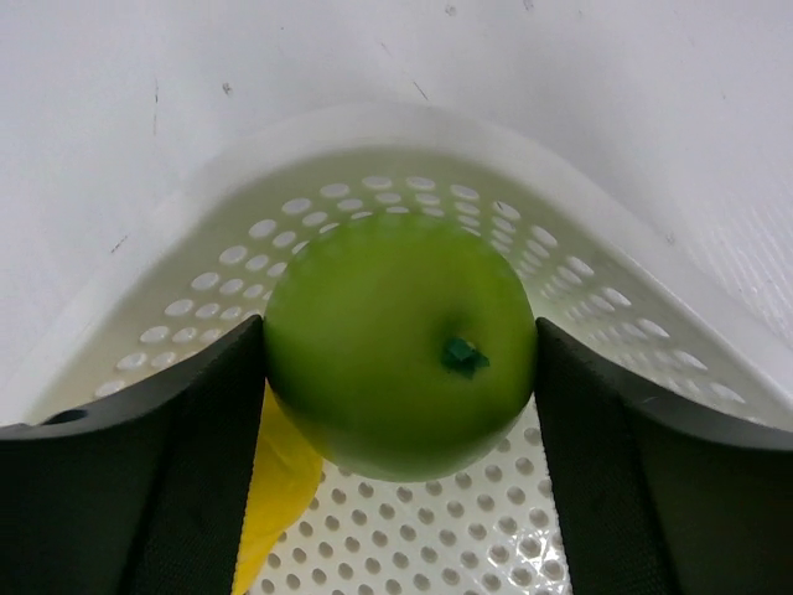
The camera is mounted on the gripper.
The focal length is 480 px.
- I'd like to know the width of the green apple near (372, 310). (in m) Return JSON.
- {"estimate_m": 0.071}
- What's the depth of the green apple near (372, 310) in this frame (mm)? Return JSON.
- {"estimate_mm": 111}
